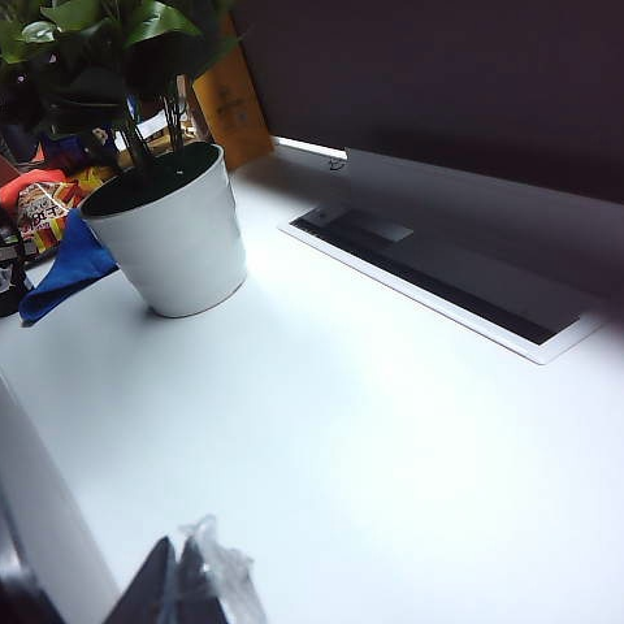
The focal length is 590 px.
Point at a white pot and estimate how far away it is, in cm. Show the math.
Position in the image: (178, 246)
Opposite edges: (123, 272), (234, 213)
Span in the image = √((234 − 123)² + (272 − 213)²) = 126 px
Actual span ≈ 11.5 cm
Depth = focal length × actual span ÷ span in the image = 590 × 11.5 ÷ 126 = 53.8 cm
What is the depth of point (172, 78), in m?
0.468
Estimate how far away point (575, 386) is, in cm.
37.0
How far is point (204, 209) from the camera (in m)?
0.501
